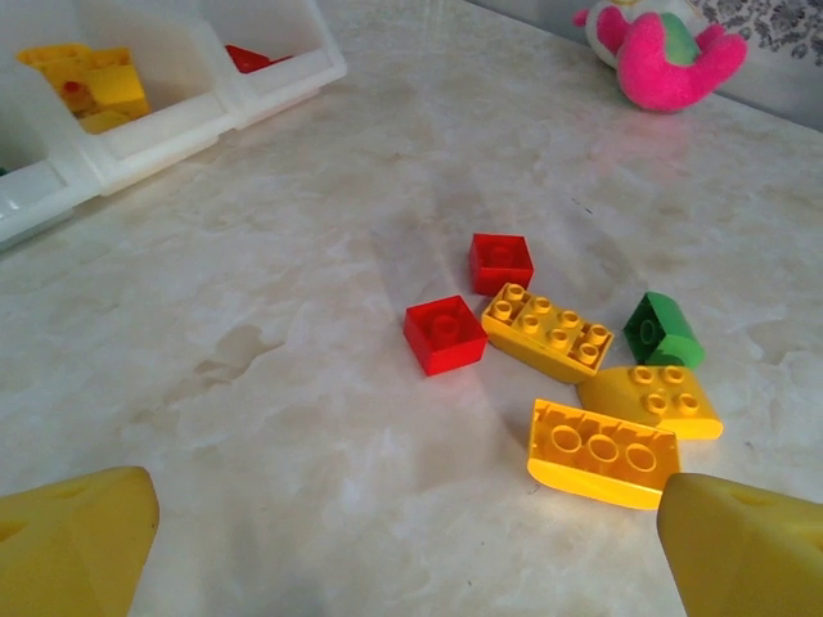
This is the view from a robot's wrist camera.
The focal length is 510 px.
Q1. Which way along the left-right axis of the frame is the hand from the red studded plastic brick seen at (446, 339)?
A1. left

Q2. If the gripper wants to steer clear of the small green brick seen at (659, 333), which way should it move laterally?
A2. left

